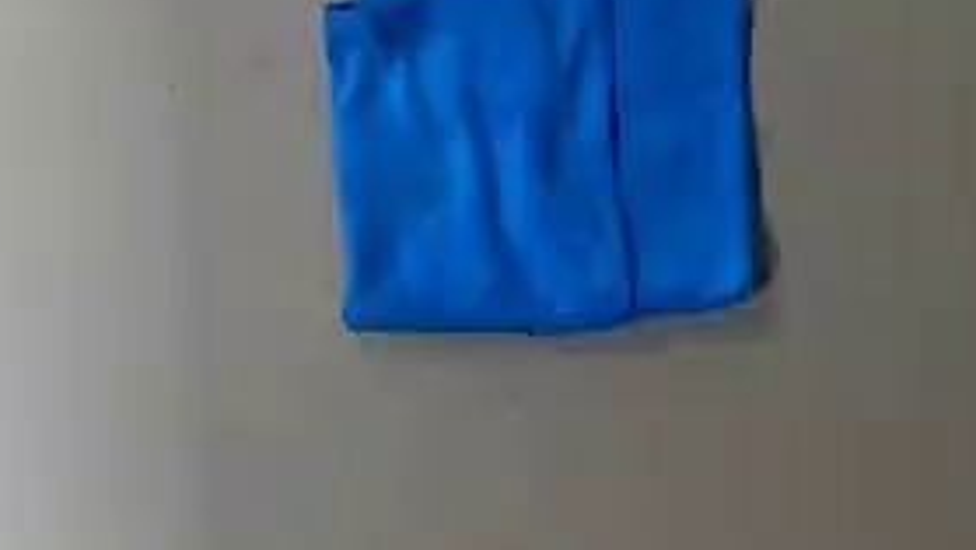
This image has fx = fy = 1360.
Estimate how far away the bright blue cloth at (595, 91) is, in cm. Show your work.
Actual size ≈ 17.0 cm
Opposite edges: (330, 110), (745, 81)
Size in the image = √((745 - 330)² + (110 - 81)²) = 416 px
Distance = focal length · actual size / size in the image = 1360 · 17.0 / 416 = 55.6 cm
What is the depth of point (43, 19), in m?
0.560
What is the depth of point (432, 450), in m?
0.585
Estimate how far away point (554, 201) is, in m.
0.556
